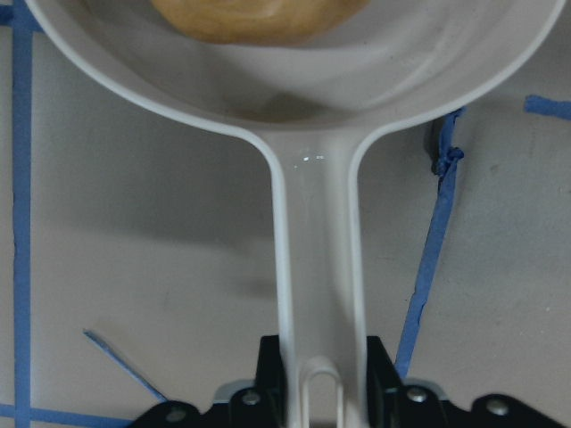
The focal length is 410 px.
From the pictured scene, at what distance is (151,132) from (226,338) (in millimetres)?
130

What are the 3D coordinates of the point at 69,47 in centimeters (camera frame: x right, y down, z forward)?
(-7.5, -5.8, 14.2)

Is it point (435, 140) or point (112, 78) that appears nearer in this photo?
point (112, 78)

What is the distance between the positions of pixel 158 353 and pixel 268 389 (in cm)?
15.9

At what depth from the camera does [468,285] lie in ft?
0.827

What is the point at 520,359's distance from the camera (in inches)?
10.46

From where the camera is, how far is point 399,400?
0.111 m

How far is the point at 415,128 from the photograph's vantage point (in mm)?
229

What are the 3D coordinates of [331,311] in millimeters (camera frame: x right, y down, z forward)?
(15, 33, 141)

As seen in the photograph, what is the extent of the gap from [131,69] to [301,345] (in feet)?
0.433

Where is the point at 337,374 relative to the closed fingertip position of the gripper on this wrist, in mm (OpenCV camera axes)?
(4, -4, -21)

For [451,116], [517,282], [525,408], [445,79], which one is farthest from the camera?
[517,282]

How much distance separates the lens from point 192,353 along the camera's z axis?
257mm

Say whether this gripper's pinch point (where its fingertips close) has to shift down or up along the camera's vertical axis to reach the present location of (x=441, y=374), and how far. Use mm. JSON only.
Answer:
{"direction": "down", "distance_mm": 45}

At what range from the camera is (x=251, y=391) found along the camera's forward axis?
4.51 inches

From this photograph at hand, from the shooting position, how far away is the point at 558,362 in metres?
0.267

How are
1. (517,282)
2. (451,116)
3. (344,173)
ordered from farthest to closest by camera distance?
(517,282) → (451,116) → (344,173)

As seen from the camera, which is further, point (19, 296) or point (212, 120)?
point (19, 296)

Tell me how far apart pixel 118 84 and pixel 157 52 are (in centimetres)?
5.1

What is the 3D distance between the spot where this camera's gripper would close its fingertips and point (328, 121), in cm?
10.5

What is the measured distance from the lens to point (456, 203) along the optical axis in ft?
0.785

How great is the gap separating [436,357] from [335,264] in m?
0.163

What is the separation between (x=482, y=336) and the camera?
0.261 meters

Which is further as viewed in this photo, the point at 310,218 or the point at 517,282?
the point at 517,282

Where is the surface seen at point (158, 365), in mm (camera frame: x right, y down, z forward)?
(-81, 93, 258)

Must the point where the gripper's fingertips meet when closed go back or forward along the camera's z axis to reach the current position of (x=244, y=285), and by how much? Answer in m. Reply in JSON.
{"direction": "forward", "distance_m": 0.087}

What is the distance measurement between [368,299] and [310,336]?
0.395ft
